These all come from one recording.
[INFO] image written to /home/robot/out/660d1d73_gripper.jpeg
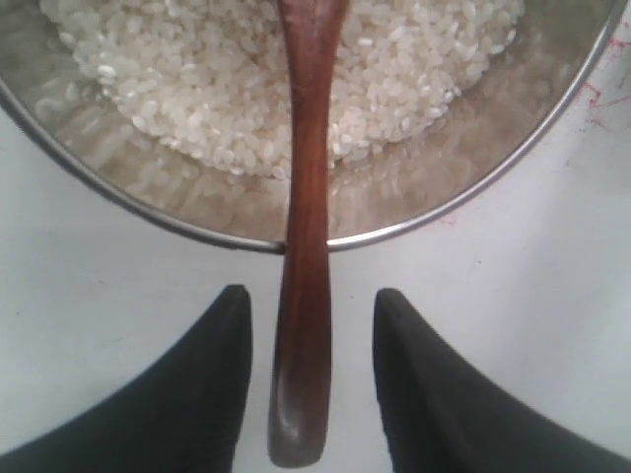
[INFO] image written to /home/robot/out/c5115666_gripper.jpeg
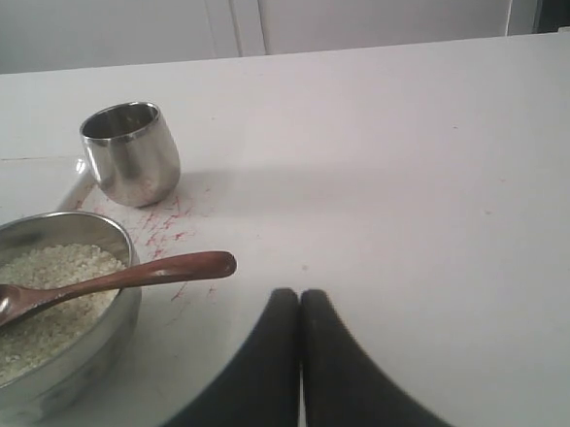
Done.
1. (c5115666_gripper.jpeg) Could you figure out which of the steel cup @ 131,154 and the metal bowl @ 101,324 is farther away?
The steel cup.
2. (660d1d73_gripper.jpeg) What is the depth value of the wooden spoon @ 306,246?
11.5 cm.
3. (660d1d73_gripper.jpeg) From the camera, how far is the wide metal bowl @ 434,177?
12.8 cm.
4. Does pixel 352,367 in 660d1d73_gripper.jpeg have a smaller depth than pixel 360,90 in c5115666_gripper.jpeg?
Yes.
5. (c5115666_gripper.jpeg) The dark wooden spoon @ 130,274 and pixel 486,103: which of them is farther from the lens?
Pixel 486,103.
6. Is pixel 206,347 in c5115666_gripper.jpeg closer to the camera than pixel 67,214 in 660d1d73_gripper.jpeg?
No.
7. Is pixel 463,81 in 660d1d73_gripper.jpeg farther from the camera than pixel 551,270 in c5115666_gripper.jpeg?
No.
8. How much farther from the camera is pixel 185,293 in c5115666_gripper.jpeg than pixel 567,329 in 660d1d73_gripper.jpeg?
8.3 cm.
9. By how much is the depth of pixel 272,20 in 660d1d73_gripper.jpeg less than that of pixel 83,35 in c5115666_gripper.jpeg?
102.0 cm.
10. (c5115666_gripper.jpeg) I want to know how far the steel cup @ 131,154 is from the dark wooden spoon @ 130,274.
16.7 cm.
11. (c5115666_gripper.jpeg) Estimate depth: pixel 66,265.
32.1 cm.
